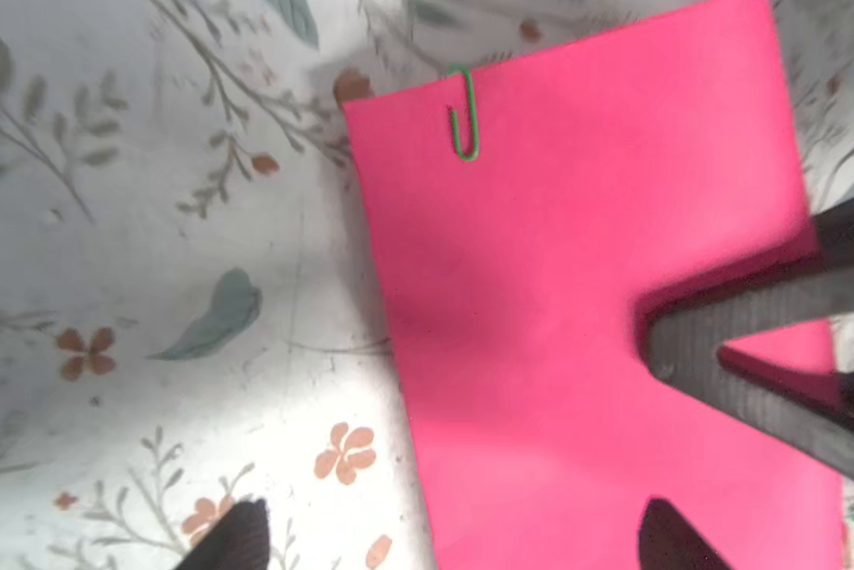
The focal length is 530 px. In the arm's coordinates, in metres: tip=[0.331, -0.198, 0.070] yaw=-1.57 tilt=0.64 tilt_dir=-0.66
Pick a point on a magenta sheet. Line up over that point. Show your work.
Magenta sheet: at (550, 247)
Where the gripper would land: (362, 423)
Error right in the image ≈ 0.031 m
Error up in the image ≈ 0.047 m
Image right, in the arm's axes = (cos(yaw), sin(yaw)) = (cos(-1.57), sin(-1.57)) = (0.001, -1.000)
Image up, in the arm's axes = (-sin(yaw), cos(yaw)) = (1.000, 0.001)
Move = error right × image right + error up × image up = 0.031 × (0.001, -1.000) + 0.047 × (1.000, 0.001) = (0.047, -0.031) m
Goal = tip + move = (0.331, -0.198) + (0.047, -0.031) = (0.378, -0.229) m
Distance to move = √(0.047² + (-0.031)²) = 0.056 m
Lined up before the move (within 0.02 m)? 0.056 ≥ 0.02, so no
